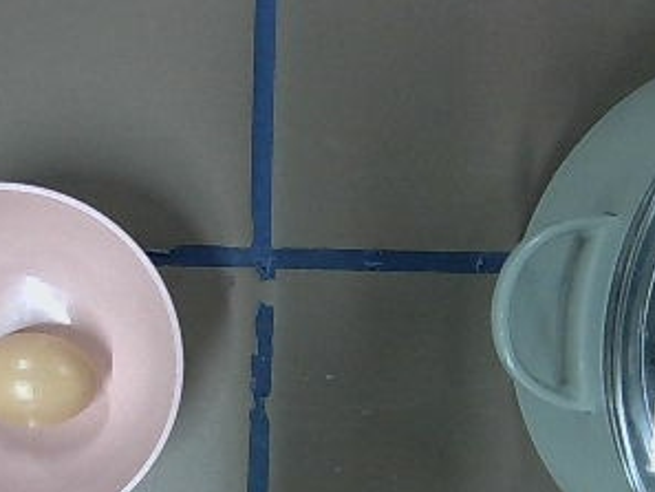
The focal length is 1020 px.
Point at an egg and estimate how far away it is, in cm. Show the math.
Location: (31, 380)
Edge pixels: (31, 332), (31, 426)
Size in pixels = 426 - 332 = 94 px
Real size: about 4.2 cm
Depth = focal length * real size / size in pixels = 1020 * 4.2 / 94 = 45.6 cm
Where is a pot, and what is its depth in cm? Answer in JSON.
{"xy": [570, 338], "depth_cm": 37.7}
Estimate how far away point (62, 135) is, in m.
0.479
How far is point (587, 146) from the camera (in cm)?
43.9
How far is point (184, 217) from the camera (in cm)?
48.4
